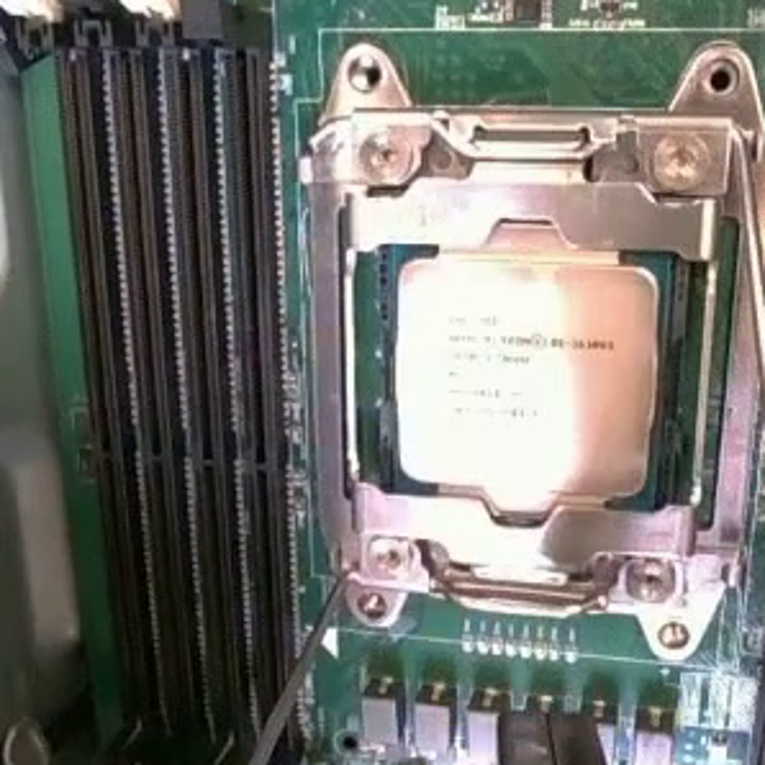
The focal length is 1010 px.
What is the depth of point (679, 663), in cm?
18.7
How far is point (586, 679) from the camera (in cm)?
19.1
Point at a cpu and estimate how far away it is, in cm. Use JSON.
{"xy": [527, 376], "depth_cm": 16.7}
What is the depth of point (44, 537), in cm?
20.3
